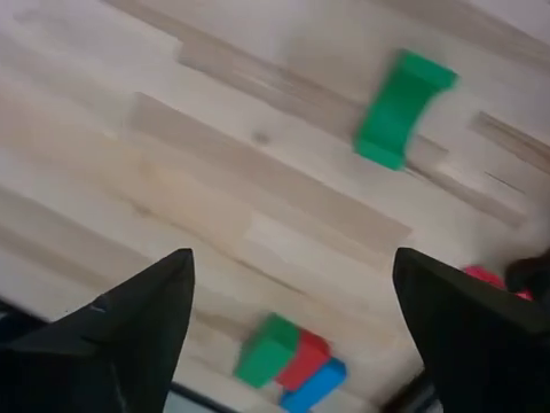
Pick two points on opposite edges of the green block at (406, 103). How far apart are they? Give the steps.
Real span ≈ 6.0 cm
Opposite edges: (374, 161), (431, 61)
Span in pixels = √((431 - 374)² + (161 - 61)²) = 115 px
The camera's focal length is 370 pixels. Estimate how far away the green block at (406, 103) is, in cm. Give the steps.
Distance from the camera = focal length · real span / span in pixels = 370 · 6.0 / 115 = 19.3 cm
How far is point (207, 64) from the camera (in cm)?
24.0
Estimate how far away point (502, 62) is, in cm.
20.6
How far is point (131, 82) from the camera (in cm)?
25.5
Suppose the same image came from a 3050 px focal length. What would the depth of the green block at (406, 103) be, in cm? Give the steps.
Distance from the camera = focal length · real span / span in pixels = 3050 · 6.0 / 115 = 159.1 cm
